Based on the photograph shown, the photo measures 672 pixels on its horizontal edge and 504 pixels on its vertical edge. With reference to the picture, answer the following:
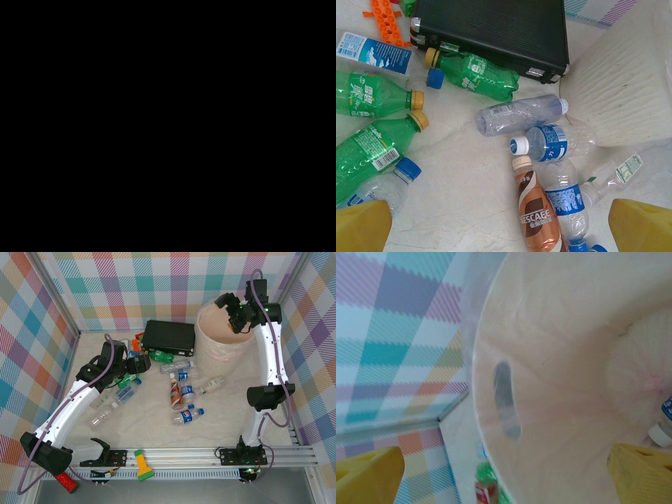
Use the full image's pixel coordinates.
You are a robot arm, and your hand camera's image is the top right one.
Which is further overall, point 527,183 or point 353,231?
point 527,183

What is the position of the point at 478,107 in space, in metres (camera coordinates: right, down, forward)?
(-0.047, -0.033, 0.399)

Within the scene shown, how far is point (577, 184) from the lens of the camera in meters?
0.36

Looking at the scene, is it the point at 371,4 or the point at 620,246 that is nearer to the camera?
the point at 620,246

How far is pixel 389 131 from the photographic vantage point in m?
0.28

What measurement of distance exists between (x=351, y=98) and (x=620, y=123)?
41.5 cm

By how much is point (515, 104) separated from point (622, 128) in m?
0.20

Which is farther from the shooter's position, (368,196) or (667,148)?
(667,148)

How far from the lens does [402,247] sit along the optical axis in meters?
0.29

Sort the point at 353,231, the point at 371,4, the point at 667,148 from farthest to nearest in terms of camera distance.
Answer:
the point at 667,148
the point at 371,4
the point at 353,231

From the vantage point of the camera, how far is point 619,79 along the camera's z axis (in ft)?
1.14

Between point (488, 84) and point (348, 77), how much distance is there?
19.8 cm

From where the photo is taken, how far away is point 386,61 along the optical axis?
0.30m

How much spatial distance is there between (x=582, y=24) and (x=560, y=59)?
25.5cm

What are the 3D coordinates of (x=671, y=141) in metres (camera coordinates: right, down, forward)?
(0.453, 0.043, 0.599)

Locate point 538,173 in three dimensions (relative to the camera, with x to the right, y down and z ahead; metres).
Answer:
(0.060, 0.083, 0.381)

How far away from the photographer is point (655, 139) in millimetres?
390

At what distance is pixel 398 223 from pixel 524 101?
0.27 metres

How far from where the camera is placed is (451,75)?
1.187 feet

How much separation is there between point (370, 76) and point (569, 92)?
0.36 metres

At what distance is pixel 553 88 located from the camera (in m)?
0.48

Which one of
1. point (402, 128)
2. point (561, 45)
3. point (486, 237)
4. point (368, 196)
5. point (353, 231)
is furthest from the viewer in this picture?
point (561, 45)

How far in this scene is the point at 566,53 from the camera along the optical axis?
44.3 centimetres
